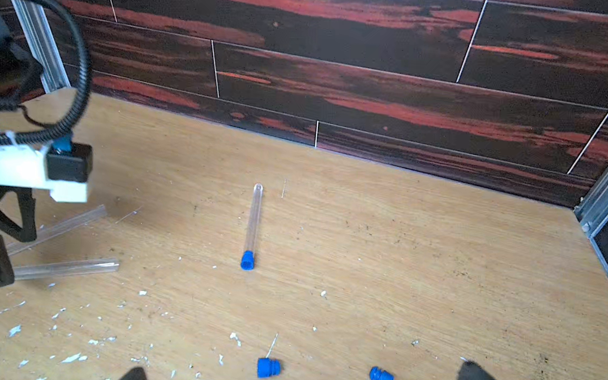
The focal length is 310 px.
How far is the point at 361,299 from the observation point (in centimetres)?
36.6

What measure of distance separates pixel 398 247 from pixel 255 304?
0.689 ft

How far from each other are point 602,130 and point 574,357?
345 millimetres

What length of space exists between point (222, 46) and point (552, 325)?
649 mm

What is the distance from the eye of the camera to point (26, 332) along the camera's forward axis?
0.993ft

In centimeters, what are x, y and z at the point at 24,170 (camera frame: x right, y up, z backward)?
(-24.1, 1.5, -26.4)

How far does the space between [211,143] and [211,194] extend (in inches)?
6.08

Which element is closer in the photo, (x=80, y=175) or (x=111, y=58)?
(x=80, y=175)

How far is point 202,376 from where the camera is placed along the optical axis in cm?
28.6

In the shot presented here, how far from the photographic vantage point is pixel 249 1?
55.3cm

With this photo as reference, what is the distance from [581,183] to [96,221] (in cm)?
76.9

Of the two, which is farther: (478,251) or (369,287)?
(478,251)

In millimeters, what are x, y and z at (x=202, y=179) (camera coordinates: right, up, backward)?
(-170, 15, -519)

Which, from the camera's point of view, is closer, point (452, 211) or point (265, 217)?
point (265, 217)

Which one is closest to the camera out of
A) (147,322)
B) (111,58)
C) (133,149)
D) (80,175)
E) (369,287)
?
(80,175)

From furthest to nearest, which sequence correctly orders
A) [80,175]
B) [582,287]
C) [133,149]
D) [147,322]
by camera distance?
[133,149], [582,287], [147,322], [80,175]

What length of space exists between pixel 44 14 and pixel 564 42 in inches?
39.82

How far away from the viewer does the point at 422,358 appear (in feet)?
1.039

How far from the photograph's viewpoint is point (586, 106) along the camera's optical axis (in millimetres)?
489

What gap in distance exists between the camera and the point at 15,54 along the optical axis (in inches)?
10.45

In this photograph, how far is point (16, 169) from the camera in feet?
0.860

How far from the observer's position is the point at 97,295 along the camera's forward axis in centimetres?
34.1

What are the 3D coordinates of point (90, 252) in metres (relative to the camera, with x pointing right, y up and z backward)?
(-0.270, -0.074, -0.385)
